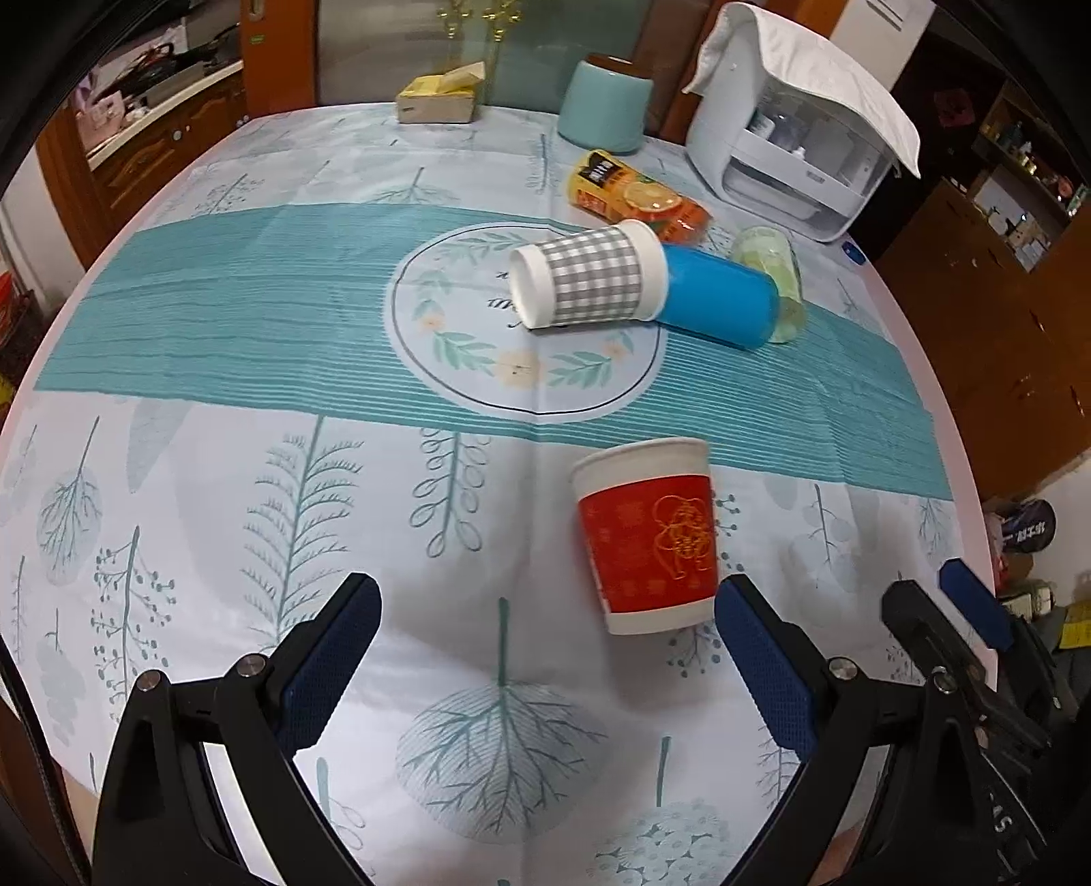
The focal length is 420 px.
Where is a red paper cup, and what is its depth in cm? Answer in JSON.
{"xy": [648, 539], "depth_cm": 16.1}
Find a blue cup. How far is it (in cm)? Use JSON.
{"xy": [716, 307], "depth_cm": 25.8}
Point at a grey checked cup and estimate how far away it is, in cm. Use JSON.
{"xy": [590, 283], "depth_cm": 22.9}
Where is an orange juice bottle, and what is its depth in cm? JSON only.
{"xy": [635, 198], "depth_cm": 30.0}
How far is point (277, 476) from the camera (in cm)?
19.4
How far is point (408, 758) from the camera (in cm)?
15.1
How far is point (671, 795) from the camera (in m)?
0.161
